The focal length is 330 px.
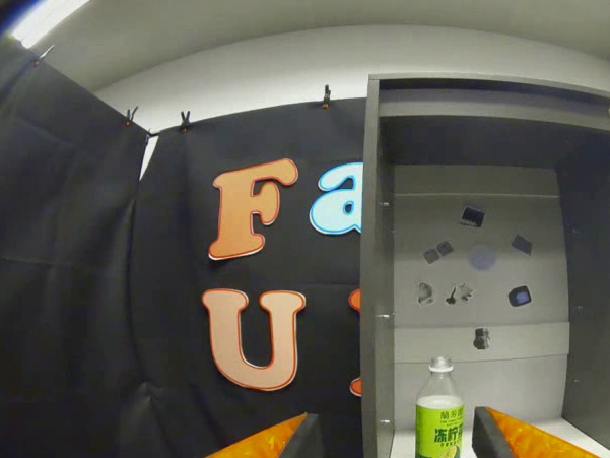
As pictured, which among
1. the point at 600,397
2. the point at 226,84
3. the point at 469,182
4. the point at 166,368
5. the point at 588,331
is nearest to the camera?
the point at 600,397

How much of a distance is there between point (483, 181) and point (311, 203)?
0.481 metres

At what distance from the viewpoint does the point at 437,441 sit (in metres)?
0.294

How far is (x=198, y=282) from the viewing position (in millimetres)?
978

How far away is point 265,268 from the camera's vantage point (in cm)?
89.7

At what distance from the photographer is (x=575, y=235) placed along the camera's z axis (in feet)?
1.456

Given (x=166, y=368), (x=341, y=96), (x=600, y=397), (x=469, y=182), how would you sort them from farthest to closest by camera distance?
(x=341, y=96), (x=166, y=368), (x=469, y=182), (x=600, y=397)

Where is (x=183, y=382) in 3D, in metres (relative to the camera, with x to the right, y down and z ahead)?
(-0.436, 0.532, 0.902)

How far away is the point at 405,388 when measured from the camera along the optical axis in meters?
0.511

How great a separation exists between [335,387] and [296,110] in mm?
1018

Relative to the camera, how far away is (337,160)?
0.961m

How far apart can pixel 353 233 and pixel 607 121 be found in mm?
655

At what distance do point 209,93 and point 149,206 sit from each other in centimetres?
71.8

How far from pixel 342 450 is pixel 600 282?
0.740 meters

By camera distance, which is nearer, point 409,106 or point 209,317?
point 409,106

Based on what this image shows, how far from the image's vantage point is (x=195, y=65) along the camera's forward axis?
1671 millimetres

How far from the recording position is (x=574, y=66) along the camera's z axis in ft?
3.738

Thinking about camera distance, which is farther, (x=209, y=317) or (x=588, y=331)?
(x=209, y=317)

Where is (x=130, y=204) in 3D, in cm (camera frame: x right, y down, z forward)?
(-66.6, -12.1, 109.1)

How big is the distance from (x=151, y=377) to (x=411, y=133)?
1.052 m

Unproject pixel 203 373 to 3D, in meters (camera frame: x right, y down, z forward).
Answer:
(-0.345, 0.480, 0.885)

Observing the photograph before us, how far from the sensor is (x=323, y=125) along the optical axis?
41.07 inches

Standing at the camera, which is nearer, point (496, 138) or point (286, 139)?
point (496, 138)
